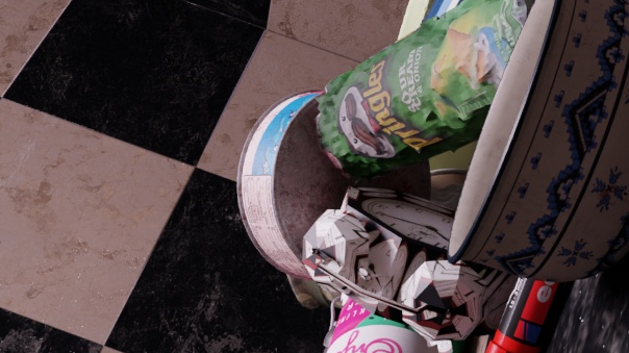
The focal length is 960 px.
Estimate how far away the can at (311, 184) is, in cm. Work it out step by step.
Endpoints: (273, 266), (423, 163)
Real size ≈ 12.1 cm
Size in pixels = √((423 − 273)² + (266 − 163)²) = 182 px
Distance = focal length × real size / size in pixels = 960 × 12.1 / 182 = 63.8 cm
